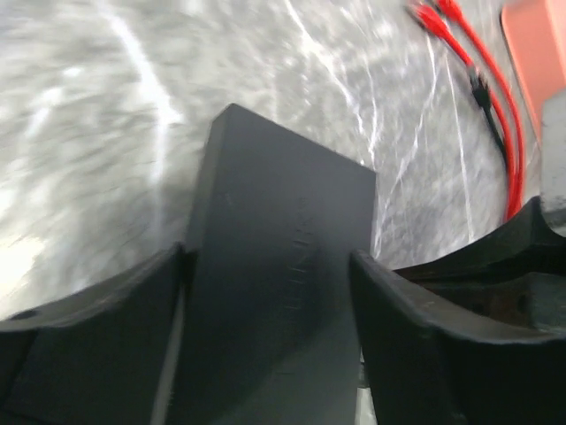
Prompt: Looking at this wrist camera image, in which direction, left or right, would the red plug at [425, 15] have to be shifted to sit in line with the gripper?
Response: left

Prompt: From the camera's viewpoint, is the gripper to the left of the orange tray at [533, 24]? Return a boolean.
Response: True

